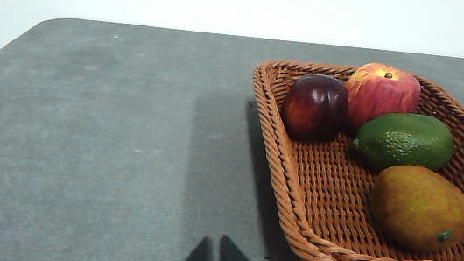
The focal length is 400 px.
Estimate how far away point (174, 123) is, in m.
0.420
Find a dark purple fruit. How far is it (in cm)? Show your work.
Location: (313, 106)
Edges: (315, 74), (315, 140)
Size in pixels = 140 − 74 = 66 px
Actual size ≈ 6.4 cm
Distance from the camera = focal length × actual size / size in pixels = 400 × 6.4 / 66 = 38.8 cm
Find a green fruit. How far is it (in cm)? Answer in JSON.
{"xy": [404, 142], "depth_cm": 32.7}
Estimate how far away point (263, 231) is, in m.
0.294
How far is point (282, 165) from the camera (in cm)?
27.2
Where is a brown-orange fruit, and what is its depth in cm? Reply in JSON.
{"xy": [418, 208], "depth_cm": 25.5}
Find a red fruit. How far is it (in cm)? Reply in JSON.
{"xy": [382, 93], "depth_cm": 36.6}
